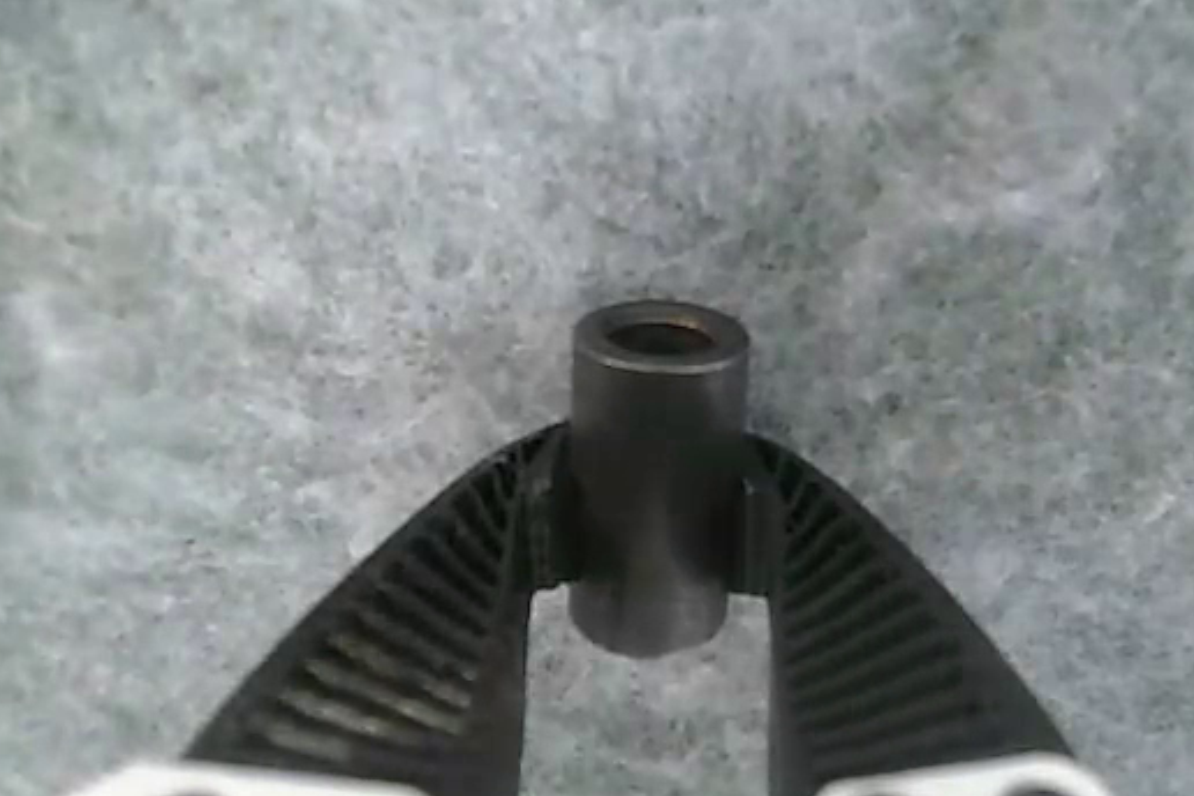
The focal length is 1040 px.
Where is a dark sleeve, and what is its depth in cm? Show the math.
Location: (653, 431)
Opposite edges: (650, 658), (660, 300)
Apparent size = sqrt((660 - 650)^2 + (658 - 300)^2) = 358 px
Actual size: about 4.0 cm
Distance = focal length * actual size / apparent size = 1040 * 4.0 / 358 = 11.6 cm
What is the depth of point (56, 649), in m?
0.137
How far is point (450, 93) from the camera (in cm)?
12.0
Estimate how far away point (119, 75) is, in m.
0.118
